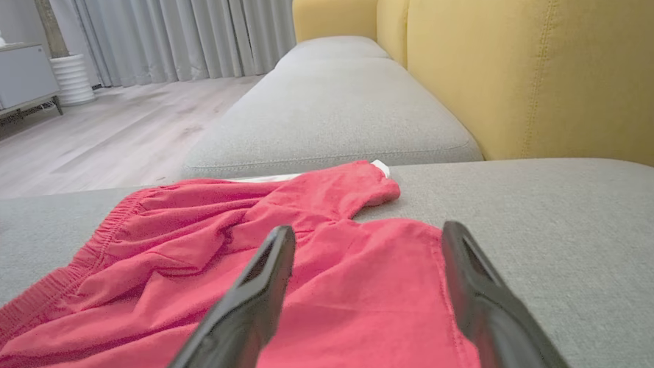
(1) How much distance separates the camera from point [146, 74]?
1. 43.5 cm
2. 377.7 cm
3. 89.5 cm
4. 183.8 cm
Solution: 2
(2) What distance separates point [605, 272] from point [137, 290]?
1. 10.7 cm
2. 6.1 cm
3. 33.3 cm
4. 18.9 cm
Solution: 3
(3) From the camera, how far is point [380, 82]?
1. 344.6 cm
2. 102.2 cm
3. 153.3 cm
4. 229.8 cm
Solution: 2
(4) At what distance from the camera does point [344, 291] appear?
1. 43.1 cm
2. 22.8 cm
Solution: 2
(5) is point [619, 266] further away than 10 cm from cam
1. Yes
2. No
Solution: 1
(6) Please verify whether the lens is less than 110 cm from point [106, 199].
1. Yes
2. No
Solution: 1
